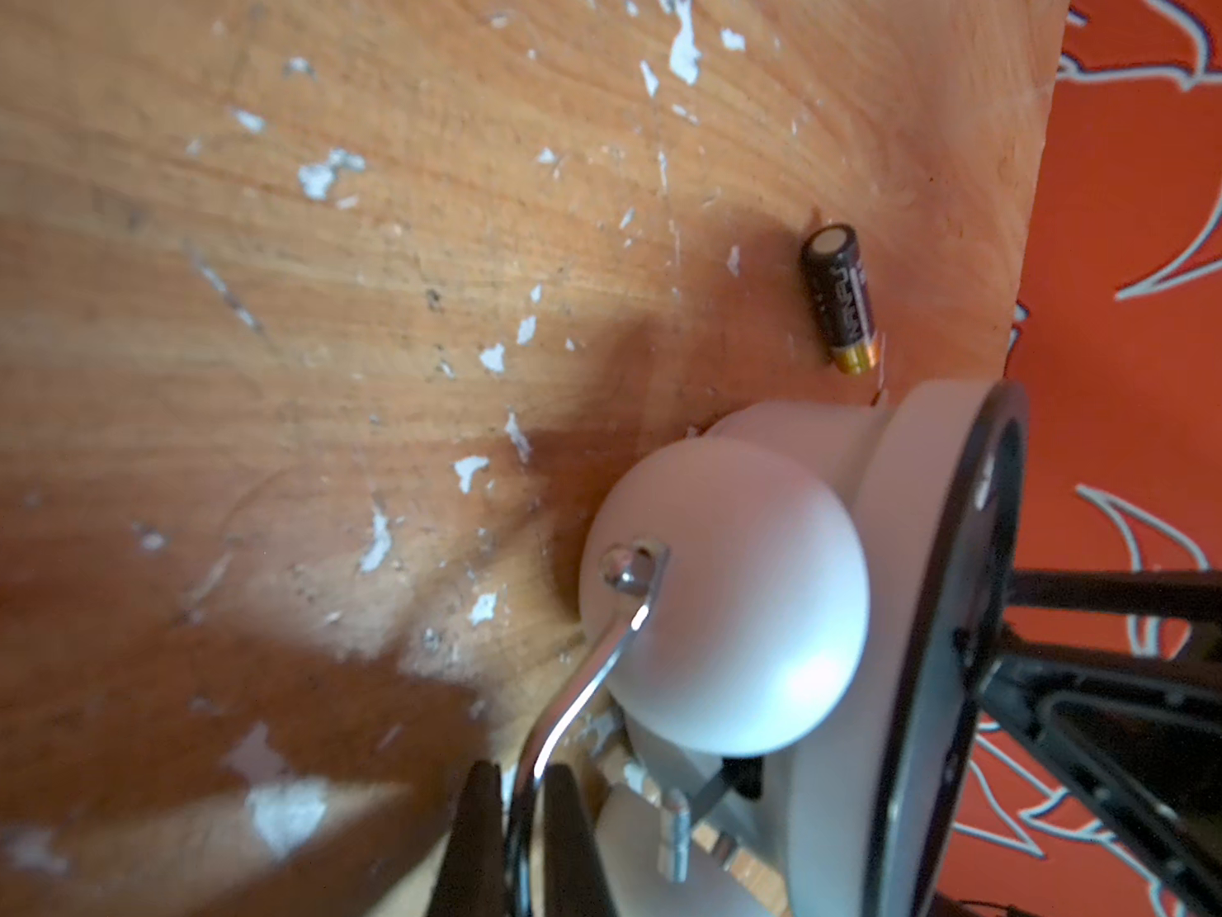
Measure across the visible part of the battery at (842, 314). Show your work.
Real size ≈ 4.9 cm
Endpoints: (823, 227), (856, 374)
Size in pixels = √((856 - 823)² + (374 - 227)²) = 151 px
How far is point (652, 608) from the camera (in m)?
0.09
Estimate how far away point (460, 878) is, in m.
0.07
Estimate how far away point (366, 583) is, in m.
0.08
